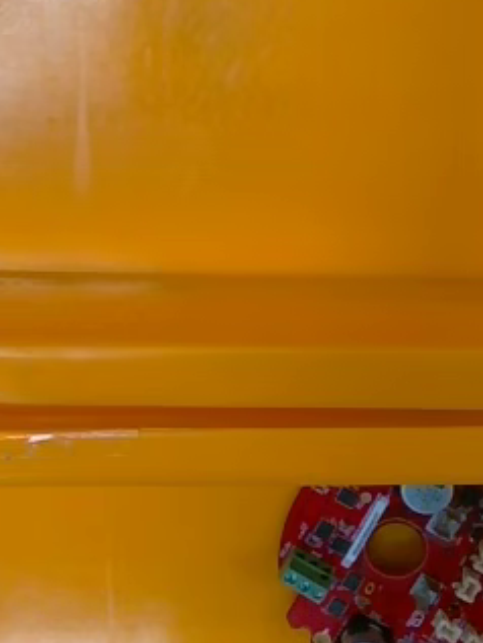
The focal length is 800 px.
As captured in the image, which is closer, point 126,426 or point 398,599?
point 126,426

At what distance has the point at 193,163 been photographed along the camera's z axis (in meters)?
0.238

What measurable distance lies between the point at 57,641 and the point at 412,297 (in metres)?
0.171

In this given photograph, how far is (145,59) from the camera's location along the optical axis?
0.758ft

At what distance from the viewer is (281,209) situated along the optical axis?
0.241 meters

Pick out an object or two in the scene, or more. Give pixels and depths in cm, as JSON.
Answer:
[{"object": "spare circuit board", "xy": [419, 577], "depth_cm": 25.9}]

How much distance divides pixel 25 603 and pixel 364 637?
11.6 cm

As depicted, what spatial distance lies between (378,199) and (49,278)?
0.102m

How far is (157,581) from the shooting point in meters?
0.270

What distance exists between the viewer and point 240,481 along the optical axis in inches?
7.49

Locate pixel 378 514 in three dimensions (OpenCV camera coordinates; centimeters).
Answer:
(4.5, 6.3, 25.8)

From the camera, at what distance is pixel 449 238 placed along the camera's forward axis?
0.800 ft

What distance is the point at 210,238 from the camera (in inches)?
9.55

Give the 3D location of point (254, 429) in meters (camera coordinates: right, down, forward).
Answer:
(0.003, 0.026, 0.189)

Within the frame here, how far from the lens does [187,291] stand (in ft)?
0.783

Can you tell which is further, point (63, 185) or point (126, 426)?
point (63, 185)

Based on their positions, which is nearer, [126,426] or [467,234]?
[126,426]

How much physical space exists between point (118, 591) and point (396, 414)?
13.4 cm
